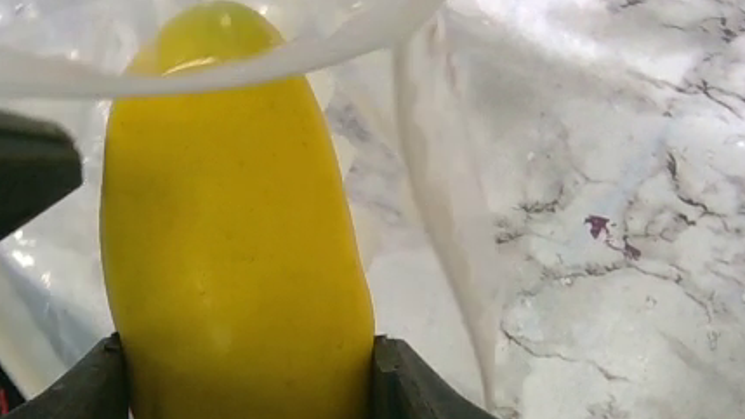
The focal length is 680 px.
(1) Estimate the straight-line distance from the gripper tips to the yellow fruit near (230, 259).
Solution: ~0.031 m
